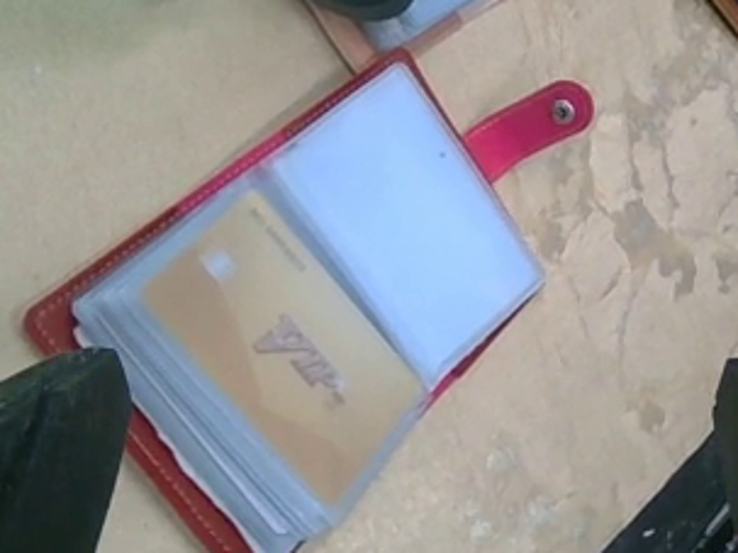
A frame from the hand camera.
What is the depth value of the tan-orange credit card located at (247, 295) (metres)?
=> About 0.313 metres.
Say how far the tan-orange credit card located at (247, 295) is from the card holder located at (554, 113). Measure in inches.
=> About 5.4 inches.
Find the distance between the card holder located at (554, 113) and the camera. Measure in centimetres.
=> About 38.8 centimetres.
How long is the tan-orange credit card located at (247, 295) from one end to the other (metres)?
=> About 0.086 metres.
